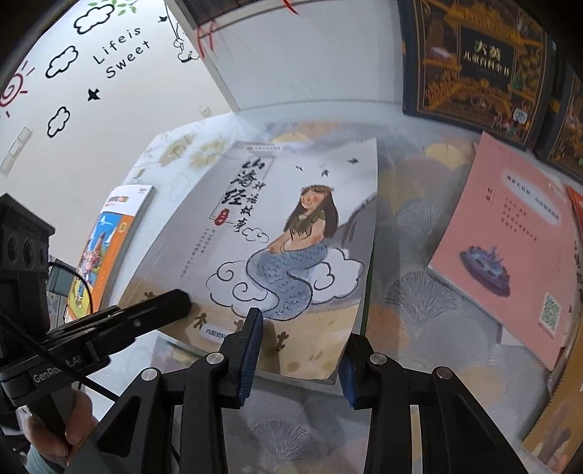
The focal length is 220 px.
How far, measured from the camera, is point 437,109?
0.632 feet

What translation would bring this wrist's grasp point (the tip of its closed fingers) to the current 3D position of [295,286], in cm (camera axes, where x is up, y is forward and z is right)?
(2.0, 0.5, 0.0)

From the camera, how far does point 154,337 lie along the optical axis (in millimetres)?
192

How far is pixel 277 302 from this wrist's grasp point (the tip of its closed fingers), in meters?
0.016

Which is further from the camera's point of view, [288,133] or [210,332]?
[288,133]

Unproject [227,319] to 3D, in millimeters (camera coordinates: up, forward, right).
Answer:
(-37, 129, -40)

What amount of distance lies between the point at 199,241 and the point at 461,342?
208 millimetres

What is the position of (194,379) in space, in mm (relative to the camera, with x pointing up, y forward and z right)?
(-40, 62, -33)

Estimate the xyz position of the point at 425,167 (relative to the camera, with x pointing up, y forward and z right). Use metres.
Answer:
(0.094, 0.188, 0.134)

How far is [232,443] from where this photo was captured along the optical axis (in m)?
0.132

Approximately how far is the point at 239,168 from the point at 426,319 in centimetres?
21.3

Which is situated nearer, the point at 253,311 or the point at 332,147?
the point at 253,311

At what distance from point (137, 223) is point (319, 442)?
0.364 m

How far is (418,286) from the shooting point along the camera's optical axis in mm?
144

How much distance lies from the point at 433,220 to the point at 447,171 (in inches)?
2.77

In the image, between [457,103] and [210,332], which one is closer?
[210,332]

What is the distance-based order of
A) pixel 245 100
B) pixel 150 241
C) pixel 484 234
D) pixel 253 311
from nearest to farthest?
1. pixel 253 311
2. pixel 484 234
3. pixel 150 241
4. pixel 245 100

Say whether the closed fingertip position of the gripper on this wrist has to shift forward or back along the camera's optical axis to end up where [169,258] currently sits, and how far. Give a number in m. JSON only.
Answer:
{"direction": "forward", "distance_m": 0.021}

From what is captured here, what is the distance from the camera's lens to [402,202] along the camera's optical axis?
17.7 cm

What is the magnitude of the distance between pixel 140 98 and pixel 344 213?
158.8 centimetres

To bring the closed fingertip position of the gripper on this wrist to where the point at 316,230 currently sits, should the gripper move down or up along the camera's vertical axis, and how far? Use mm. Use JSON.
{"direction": "up", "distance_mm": 56}

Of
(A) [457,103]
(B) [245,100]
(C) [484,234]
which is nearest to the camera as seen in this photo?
(C) [484,234]

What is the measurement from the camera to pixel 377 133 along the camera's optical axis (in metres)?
0.223

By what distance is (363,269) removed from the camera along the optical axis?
5.02 inches

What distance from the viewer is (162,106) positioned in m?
1.075

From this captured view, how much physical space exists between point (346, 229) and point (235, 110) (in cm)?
34.9

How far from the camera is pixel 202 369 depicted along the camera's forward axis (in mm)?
67
